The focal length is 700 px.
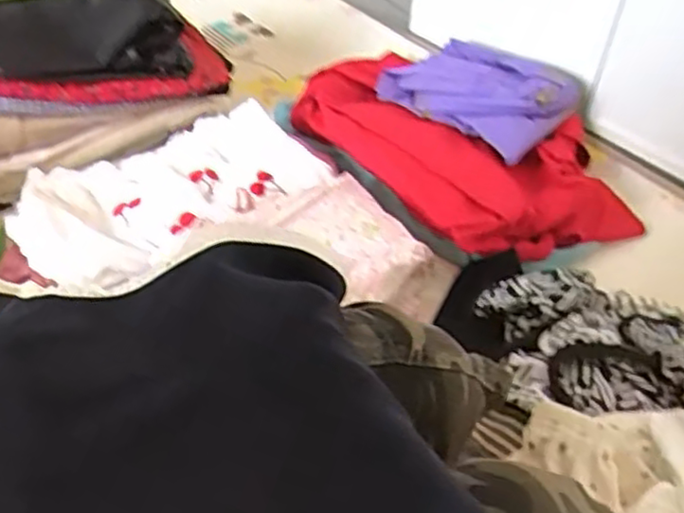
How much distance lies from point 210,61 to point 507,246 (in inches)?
22.81

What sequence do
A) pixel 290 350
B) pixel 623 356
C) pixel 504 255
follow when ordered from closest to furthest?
pixel 290 350 < pixel 623 356 < pixel 504 255

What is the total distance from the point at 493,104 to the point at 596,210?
0.213m

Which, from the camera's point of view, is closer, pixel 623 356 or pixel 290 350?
pixel 290 350

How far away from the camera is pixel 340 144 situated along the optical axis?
3.574ft

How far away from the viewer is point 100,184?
97.7 cm

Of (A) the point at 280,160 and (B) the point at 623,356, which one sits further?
(A) the point at 280,160

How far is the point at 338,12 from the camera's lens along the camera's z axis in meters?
1.519

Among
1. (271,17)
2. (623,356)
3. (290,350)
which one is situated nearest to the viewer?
(290,350)

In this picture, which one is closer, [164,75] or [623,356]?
[623,356]

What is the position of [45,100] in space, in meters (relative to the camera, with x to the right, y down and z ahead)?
(-0.421, -0.221, 0.995)

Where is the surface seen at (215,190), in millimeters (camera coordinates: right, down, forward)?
(-174, -90, 962)

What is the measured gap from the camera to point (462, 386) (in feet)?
1.409

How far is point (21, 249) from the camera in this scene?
2.875 feet

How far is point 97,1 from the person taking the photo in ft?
3.583

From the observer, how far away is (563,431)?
52.4cm

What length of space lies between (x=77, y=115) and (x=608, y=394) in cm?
82.3

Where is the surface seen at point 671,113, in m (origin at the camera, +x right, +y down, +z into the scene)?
(0.503, -0.219, 1.070)

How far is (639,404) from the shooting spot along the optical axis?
64.3 cm

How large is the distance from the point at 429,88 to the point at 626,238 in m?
0.377

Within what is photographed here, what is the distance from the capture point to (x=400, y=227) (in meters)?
0.946

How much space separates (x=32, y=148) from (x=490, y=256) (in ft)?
2.219

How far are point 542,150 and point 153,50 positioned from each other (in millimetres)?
606
